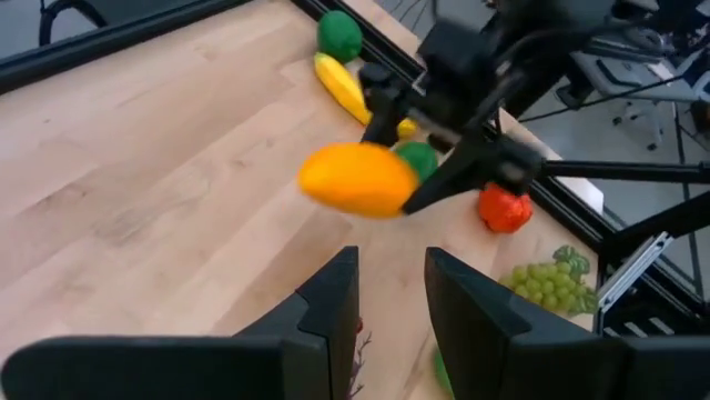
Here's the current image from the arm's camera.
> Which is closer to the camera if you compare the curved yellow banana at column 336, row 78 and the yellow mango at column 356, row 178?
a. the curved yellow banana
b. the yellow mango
b.
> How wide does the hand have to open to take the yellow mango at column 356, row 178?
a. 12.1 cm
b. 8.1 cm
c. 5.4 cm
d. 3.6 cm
c.
